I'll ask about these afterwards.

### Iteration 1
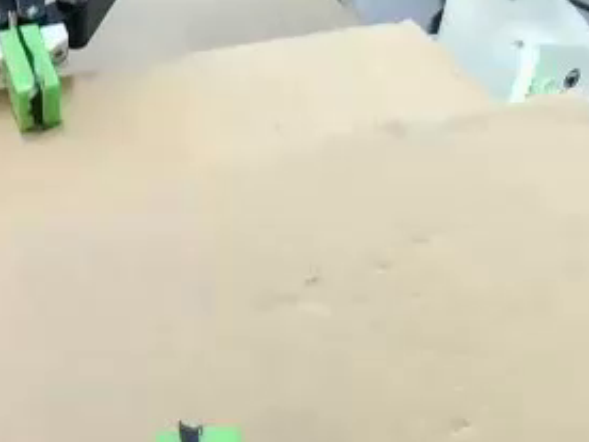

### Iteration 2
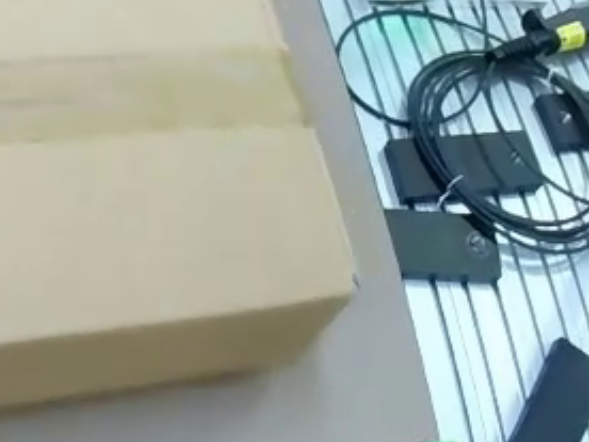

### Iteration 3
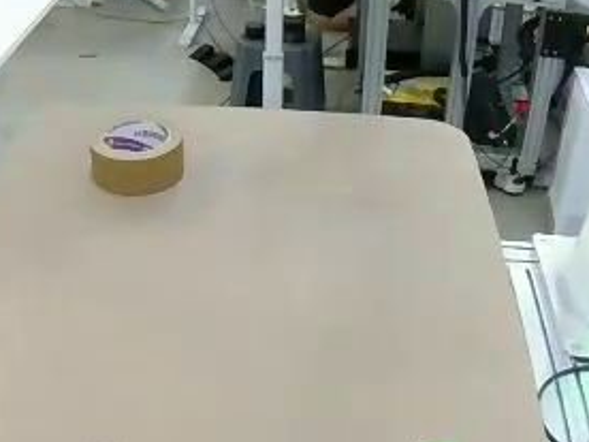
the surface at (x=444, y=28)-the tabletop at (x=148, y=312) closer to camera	tabletop at (x=148, y=312)
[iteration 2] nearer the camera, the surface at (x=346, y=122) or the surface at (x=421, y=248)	surface at (x=346, y=122)
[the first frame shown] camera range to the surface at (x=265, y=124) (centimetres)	29.3
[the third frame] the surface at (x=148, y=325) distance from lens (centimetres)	69.1
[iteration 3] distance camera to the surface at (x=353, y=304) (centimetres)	73.3
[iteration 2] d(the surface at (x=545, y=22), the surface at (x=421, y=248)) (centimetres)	30.5
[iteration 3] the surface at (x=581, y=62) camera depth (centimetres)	237.8
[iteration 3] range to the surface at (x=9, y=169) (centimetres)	89.5
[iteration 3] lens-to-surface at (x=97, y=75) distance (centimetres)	328.5
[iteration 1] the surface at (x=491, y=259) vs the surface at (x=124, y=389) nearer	surface at (x=124, y=389)
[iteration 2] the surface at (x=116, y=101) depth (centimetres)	37.7
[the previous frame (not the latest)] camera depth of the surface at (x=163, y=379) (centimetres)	41.4
